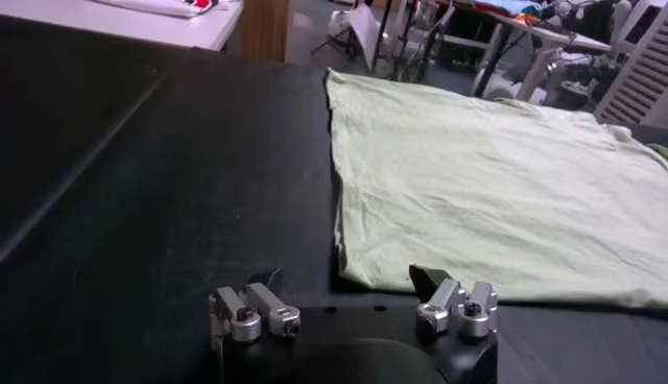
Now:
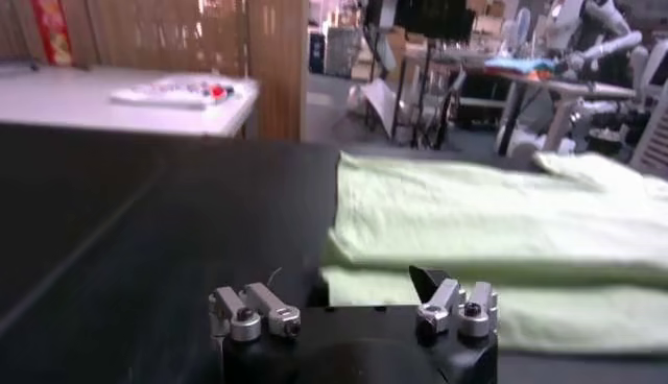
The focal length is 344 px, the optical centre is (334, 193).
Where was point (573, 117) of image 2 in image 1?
[549, 66]
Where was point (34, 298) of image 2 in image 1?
[67, 185]
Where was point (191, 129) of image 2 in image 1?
[177, 41]
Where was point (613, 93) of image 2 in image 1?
[591, 45]
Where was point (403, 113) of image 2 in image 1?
[386, 45]
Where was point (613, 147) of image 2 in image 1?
[579, 101]
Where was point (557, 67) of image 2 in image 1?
[545, 12]
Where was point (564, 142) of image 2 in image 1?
[536, 91]
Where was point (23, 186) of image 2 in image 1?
[18, 82]
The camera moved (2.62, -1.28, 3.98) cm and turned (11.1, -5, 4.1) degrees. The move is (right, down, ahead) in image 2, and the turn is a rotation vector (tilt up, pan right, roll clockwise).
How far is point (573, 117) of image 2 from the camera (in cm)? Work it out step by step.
Same point in image 1: (549, 66)
Lens distortion: small
Corrected for the turn = (549, 66) rotated by (-11.1, 5, -4.1) degrees = (572, 117)
Shift in x = 572 - 573 = -1 px, too small to triangulate
Depth by eye ~ 188.7 cm
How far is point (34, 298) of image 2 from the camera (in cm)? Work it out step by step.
Same point in image 1: (67, 185)
Lens distortion: small
Corrected for the turn = (67, 185) rotated by (-11.1, 5, -4.1) degrees = (110, 268)
Shift in x = 110 - 34 = 76 px
Pixels from centre = 110 - 334 = -224 px
Depth = (focal length * move right - pixels from centre * move ahead) / shift = (344 * 2.62 - (-224) * 3.98) / 76 = (901.28 - (-891.52)) / 76 = 1792.8 / 76 = 23.6 cm
